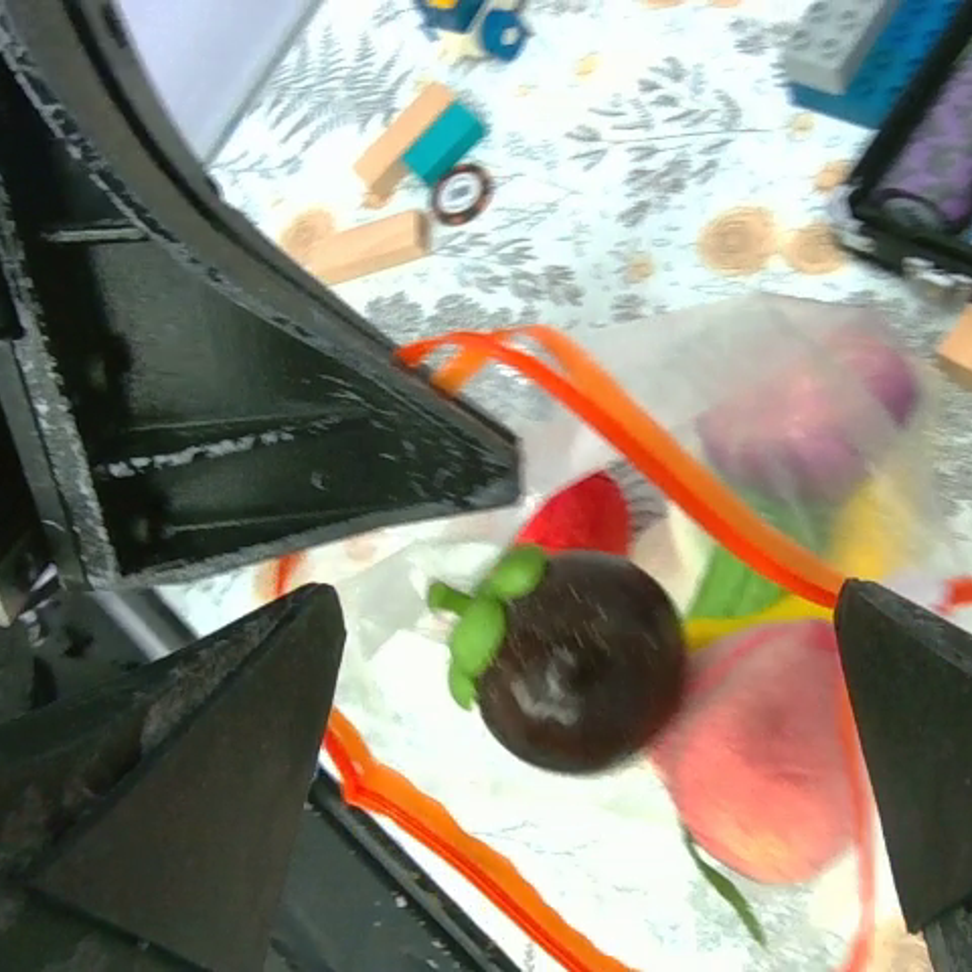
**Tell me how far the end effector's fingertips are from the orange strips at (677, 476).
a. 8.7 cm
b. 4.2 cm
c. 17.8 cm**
b

